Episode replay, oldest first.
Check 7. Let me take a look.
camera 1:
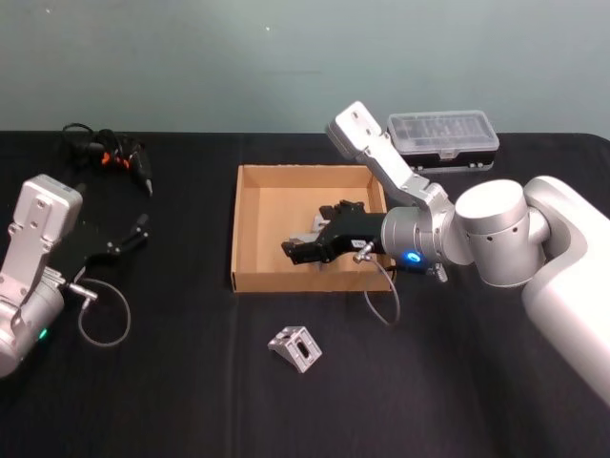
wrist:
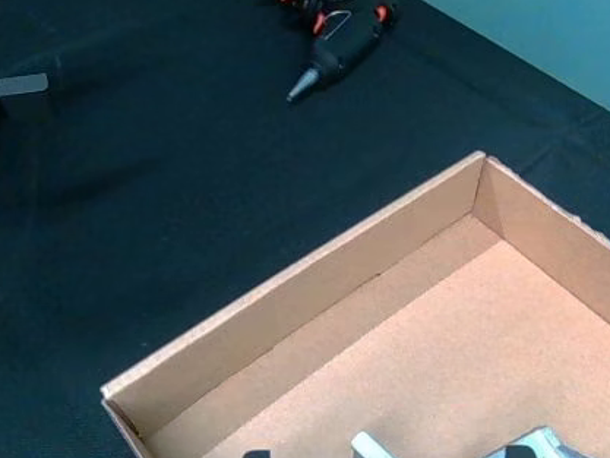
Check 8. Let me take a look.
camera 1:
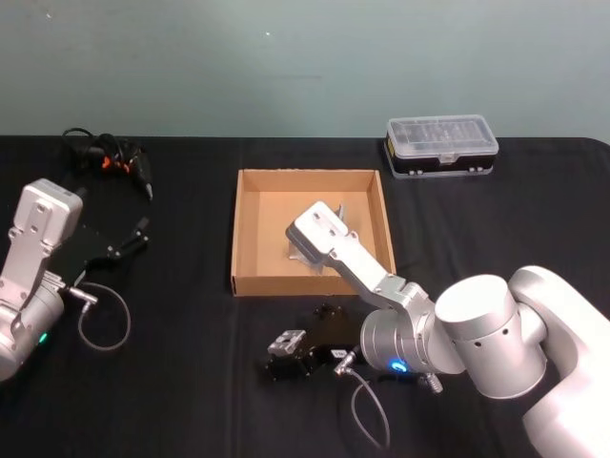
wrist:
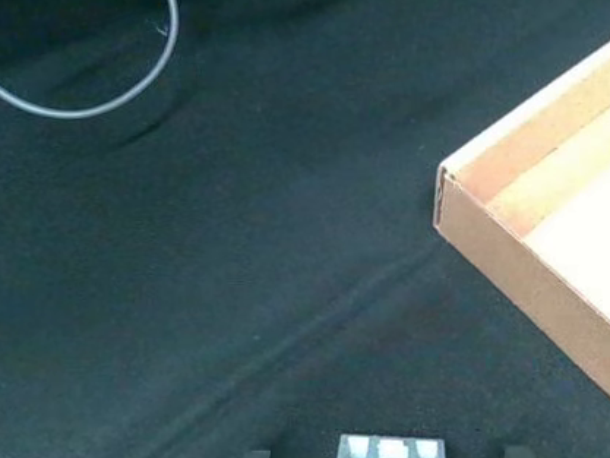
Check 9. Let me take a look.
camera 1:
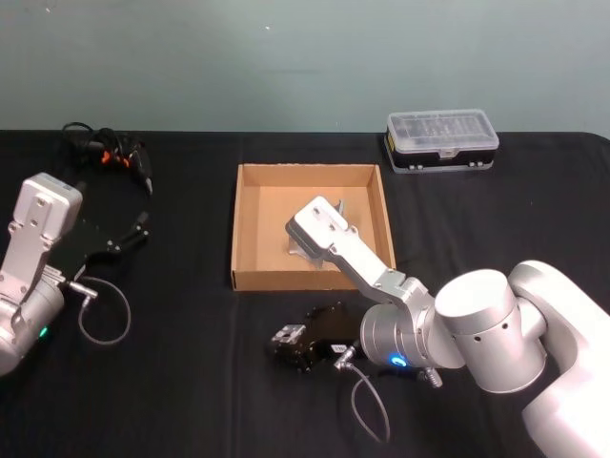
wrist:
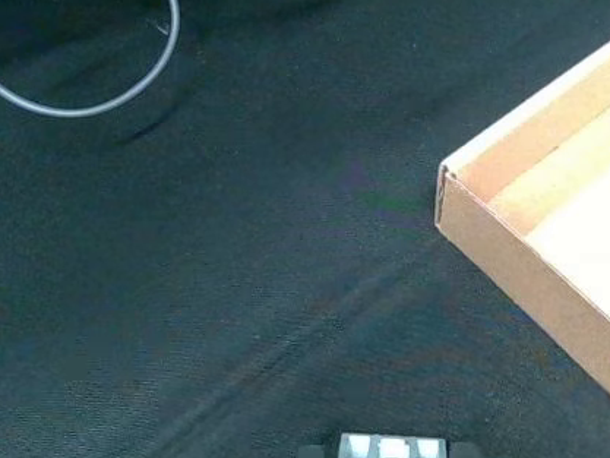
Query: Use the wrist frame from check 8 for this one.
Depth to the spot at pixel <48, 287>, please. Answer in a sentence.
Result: The camera sees the spot at pixel <48, 287> at a depth of 24cm.
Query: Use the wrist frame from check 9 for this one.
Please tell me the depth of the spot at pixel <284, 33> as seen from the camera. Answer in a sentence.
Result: The camera is separated from the spot at pixel <284, 33> by 30cm.
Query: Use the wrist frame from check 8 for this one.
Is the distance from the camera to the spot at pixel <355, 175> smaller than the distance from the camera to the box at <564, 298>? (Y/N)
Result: N
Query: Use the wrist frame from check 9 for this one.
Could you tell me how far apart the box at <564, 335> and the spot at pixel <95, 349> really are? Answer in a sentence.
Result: The Euclidean distance from the box at <564, 335> to the spot at pixel <95, 349> measures 17cm.
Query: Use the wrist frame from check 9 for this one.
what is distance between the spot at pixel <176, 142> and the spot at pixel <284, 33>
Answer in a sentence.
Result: As the crow flies, the spot at pixel <176, 142> to the spot at pixel <284, 33> is 8cm.
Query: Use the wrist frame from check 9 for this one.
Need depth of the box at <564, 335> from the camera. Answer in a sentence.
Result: From where the picture was taken, the box at <564, 335> is about 19cm away.
